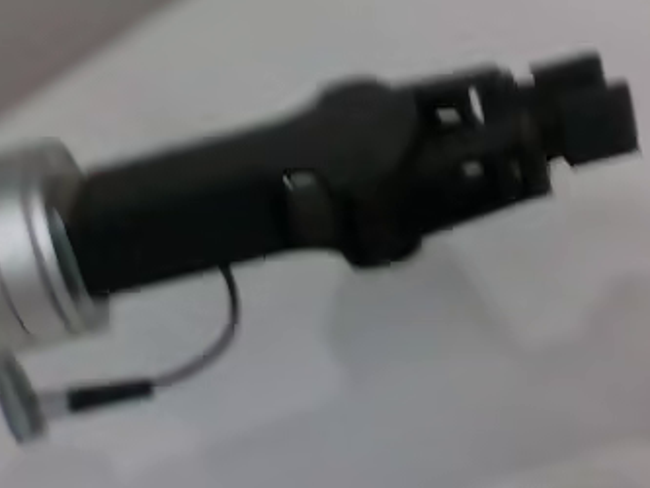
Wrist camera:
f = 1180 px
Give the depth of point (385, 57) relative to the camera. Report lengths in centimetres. 58.6 centimetres
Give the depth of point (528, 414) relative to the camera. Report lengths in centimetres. 41.3 centimetres
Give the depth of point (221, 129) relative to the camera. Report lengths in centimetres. 59.8 centimetres
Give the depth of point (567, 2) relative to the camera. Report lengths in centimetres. 55.9 centimetres
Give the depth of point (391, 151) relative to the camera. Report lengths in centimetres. 30.0 centimetres
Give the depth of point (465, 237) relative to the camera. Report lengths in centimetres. 48.2 centimetres
